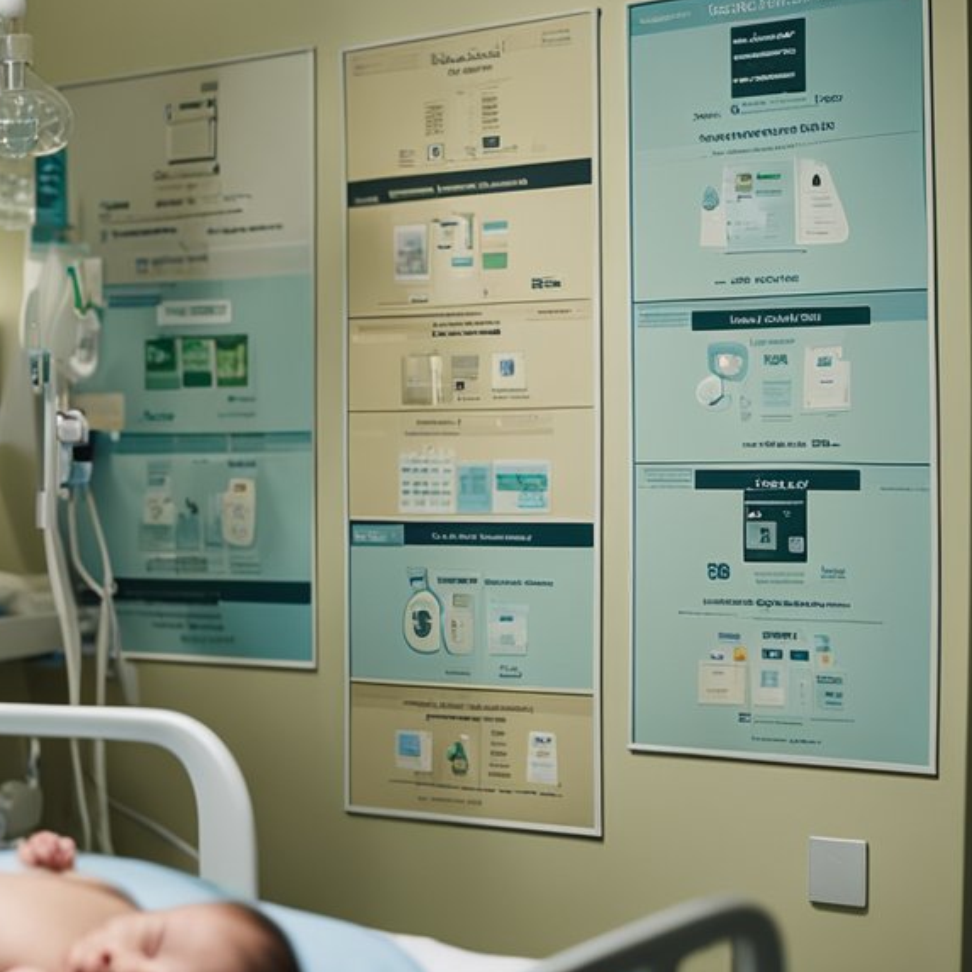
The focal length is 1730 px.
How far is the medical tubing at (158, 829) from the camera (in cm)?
348.2
